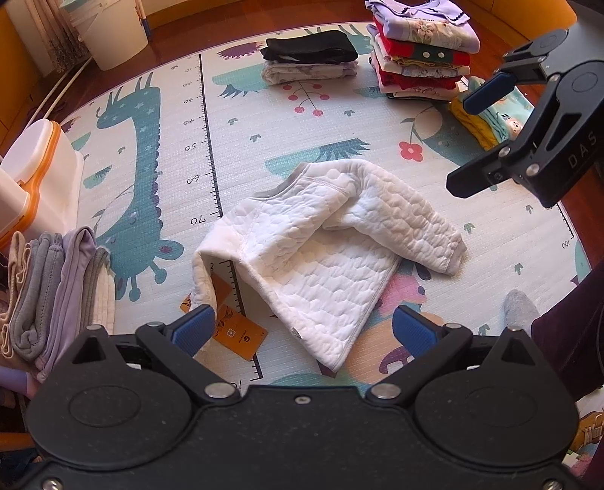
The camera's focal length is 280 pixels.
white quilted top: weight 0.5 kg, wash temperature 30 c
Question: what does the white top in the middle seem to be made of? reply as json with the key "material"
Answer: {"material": "quilted fabric"}

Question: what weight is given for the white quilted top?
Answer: the white quilted top's weight is given as 0.5 kg.

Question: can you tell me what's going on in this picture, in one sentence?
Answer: a robot's grippers are over a patterned mat with a white quilted top lying on it, with stacks of folded clothes around the edges.

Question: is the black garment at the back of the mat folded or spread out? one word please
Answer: folded

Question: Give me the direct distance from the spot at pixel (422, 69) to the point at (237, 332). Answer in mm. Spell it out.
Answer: Six hundred twenty millimetres.

